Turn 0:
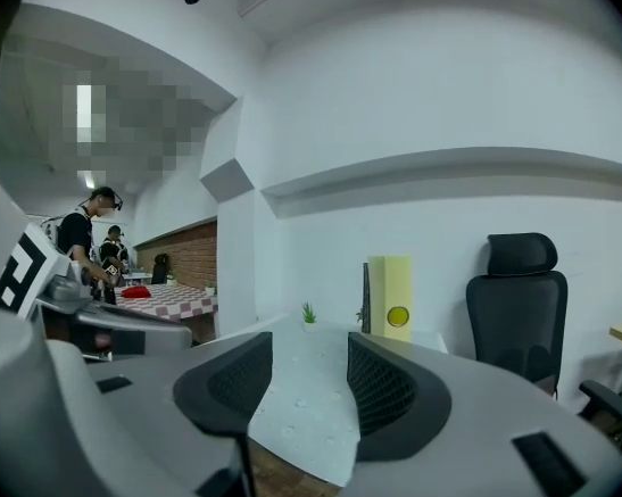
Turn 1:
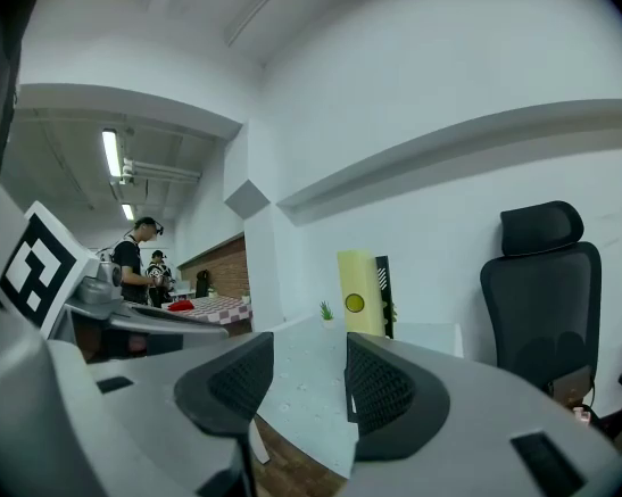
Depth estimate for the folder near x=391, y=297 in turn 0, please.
Somewhere near 21.5 cm.

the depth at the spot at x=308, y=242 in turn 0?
Maybe 95.9 cm.

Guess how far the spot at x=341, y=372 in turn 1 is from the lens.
Around 41.2 cm.

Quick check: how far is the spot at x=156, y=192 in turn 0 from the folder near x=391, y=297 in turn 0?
I get 372.6 cm.

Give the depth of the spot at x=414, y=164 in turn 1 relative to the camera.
The depth is 67.2 cm.

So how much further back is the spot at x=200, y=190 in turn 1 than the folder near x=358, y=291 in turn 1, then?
Estimated 228.3 cm.

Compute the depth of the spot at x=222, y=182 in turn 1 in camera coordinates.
Estimated at 186.1 cm.

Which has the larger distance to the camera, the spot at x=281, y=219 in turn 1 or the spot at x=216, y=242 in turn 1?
The spot at x=216, y=242 in turn 1, by depth.

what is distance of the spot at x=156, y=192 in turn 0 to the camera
Around 235.6 cm.

